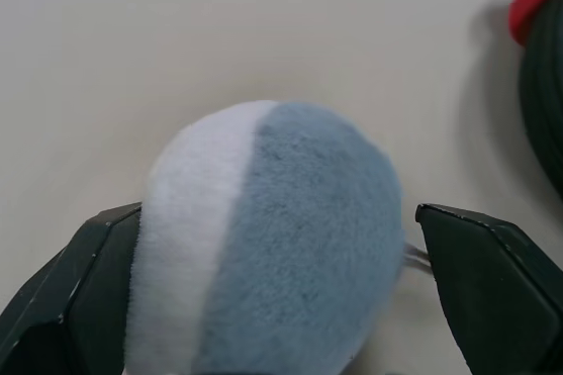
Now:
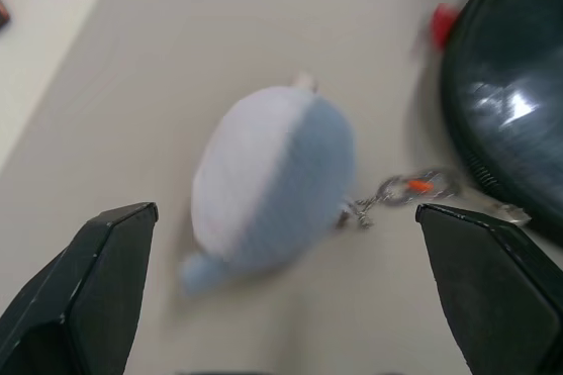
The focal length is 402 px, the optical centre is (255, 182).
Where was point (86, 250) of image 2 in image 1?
on the gripper
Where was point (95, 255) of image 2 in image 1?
on the gripper
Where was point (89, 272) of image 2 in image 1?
on the gripper
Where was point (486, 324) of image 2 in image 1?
on the gripper
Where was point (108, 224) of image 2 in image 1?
on the gripper
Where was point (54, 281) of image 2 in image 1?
on the gripper
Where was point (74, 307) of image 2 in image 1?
on the gripper
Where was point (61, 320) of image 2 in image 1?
on the gripper
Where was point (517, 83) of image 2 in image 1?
out of view
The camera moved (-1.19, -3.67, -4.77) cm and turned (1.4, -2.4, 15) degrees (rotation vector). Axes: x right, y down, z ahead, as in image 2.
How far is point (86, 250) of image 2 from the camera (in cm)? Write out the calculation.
Same point in image 1: it moves with the camera, so can't triangulate
Depth: about 7.1 cm
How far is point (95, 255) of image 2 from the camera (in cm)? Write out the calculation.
Same point in image 1: it moves with the camera, so can't triangulate
Depth: about 6.9 cm
